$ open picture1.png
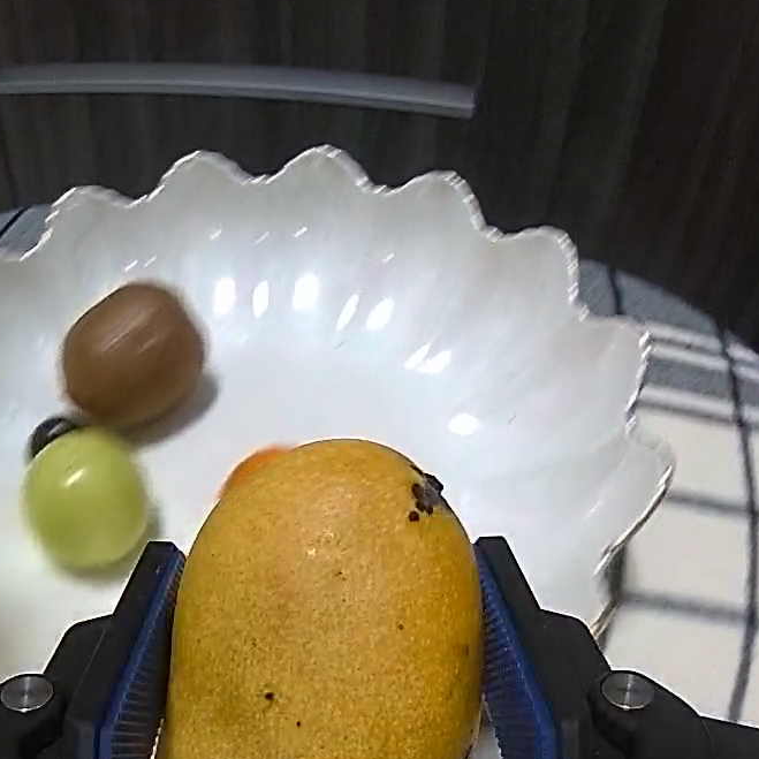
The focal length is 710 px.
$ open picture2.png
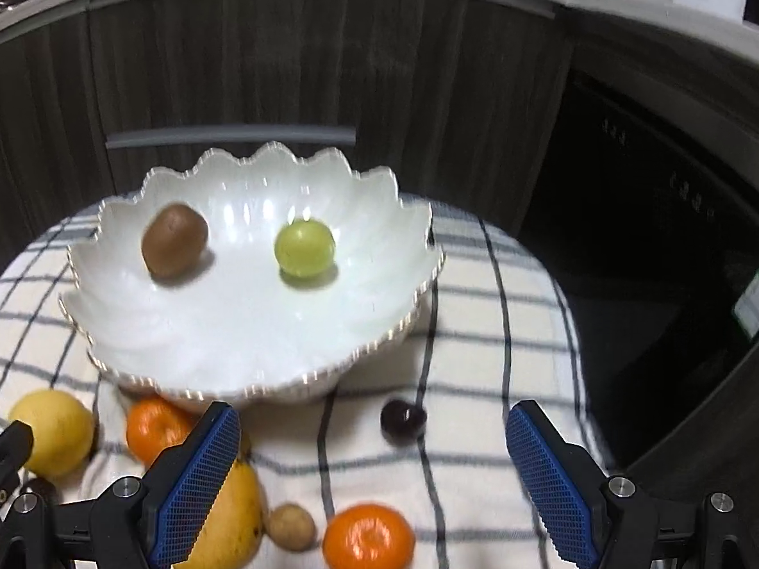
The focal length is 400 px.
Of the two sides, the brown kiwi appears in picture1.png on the left.
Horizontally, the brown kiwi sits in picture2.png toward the left.
